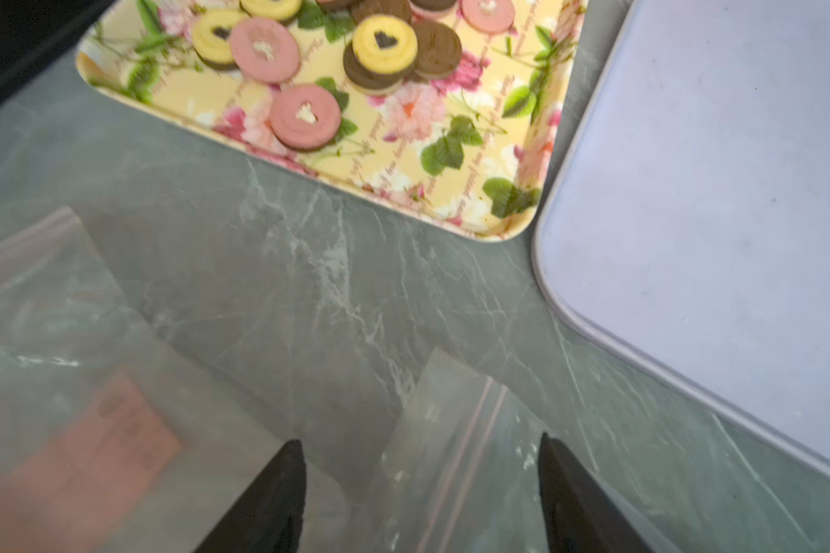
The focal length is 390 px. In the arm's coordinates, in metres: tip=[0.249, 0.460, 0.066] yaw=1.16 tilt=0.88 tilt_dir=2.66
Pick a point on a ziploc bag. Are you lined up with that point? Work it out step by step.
Ziploc bag: pixel (448, 530)
Spot straight below the gripper: (412, 447)
Gap right in the image ≈ 0.013 m
Gap up in the image ≈ -0.024 m
Image right, in the arm's axes = (cos(yaw), sin(yaw)) = (cos(1.16), sin(1.16)) = (0.399, 0.917)
Image up, in the arm's axes = (-sin(yaw), cos(yaw)) = (-0.917, 0.399)
Move = gap right × image right + gap up × image up = 0.013 × (0.399, 0.917) + (-0.024) × (-0.917, 0.399) = (0.027, 0.002) m
Target = tip + move = (0.249, 0.460) + (0.027, 0.002) = (0.276, 0.462) m
Distance to move = √(0.027² + 0.002²) = 0.027 m
Lined up (within 0.02 m)? 0.027 ≥ 0.02, so no
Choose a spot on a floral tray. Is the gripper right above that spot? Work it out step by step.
Floral tray: pixel (440, 150)
Spot straight below the gripper: (412, 447)
Gap right in the image ≈ 0.010 m
Gap up in the image ≈ 0.119 m
Image right, in the arm's axes = (cos(yaw), sin(yaw)) = (cos(1.16), sin(1.16)) = (0.399, 0.917)
Image up, in the arm's axes = (-sin(yaw), cos(yaw)) = (-0.917, 0.399)
Move = gap right × image right + gap up × image up = 0.010 × (0.399, 0.917) + 0.119 × (-0.917, 0.399) = (-0.105, 0.057) m
Target = tip + move = (0.249, 0.460) + (-0.105, 0.057) = (0.144, 0.517) m
Distance to move = √((-0.105)² + 0.057²) = 0.119 m
Lined up (within 0.02 m)? 0.119 ≥ 0.02, so no
